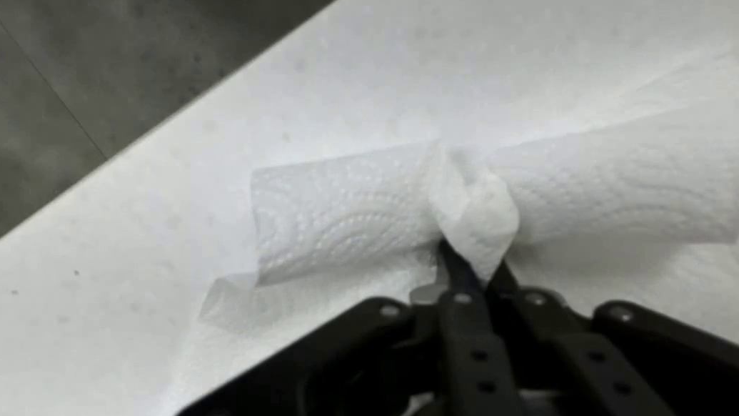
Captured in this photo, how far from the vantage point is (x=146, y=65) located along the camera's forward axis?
1.033 meters

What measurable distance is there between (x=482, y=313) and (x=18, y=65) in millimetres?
1206

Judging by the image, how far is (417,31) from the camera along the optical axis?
0.157m

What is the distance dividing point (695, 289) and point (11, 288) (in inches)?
9.17

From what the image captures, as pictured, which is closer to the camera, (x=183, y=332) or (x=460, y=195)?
(x=460, y=195)

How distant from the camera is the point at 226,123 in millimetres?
166

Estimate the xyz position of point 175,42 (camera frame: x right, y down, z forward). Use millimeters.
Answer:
(-373, -318, 1020)

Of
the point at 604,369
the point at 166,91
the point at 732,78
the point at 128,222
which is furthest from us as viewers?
the point at 166,91

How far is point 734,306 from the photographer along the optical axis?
173 mm

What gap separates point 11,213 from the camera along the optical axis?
1.118 meters

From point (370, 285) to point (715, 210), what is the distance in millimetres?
106

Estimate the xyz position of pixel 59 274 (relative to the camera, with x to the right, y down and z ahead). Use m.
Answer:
(-0.106, 0.023, 0.181)

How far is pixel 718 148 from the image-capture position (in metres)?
0.149

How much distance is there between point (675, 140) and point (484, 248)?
0.206 ft

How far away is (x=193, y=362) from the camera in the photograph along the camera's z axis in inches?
7.38

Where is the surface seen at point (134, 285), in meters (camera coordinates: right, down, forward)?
(-0.081, 0.027, 0.181)

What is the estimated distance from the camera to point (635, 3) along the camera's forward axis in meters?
0.152

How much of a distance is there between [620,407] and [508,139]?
9.7cm

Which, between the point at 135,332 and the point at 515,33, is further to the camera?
the point at 135,332

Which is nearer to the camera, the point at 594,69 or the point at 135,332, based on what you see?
the point at 594,69

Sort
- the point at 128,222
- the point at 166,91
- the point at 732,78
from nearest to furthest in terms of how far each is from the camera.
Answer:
the point at 732,78 < the point at 128,222 < the point at 166,91

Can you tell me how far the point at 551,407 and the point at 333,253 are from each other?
88mm

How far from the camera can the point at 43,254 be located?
0.180m
